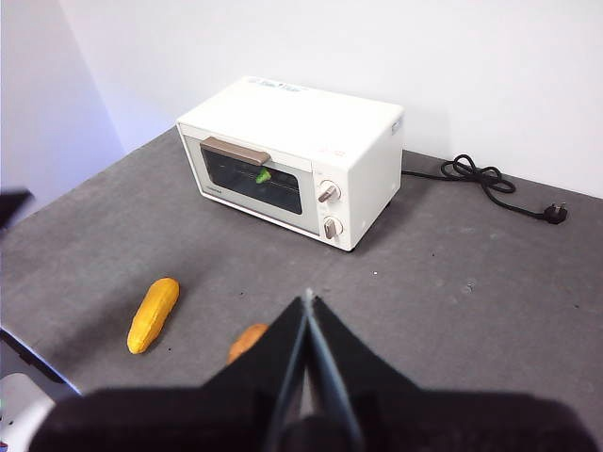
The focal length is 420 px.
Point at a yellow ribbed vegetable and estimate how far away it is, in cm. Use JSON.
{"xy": [157, 303], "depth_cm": 67.2}
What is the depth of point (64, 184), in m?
1.60
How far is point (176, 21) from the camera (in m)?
1.10
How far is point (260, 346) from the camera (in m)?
0.10
